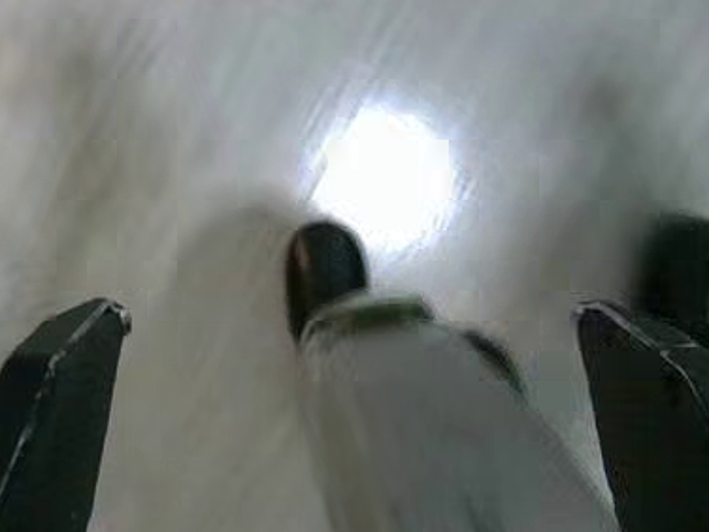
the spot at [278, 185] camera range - 60.1 centimeters.
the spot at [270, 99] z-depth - 58.8 centimeters.
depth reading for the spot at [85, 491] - 9.3 centimeters.
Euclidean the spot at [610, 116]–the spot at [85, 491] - 59.0 centimeters.
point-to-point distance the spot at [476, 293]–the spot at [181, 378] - 24.4 centimeters.
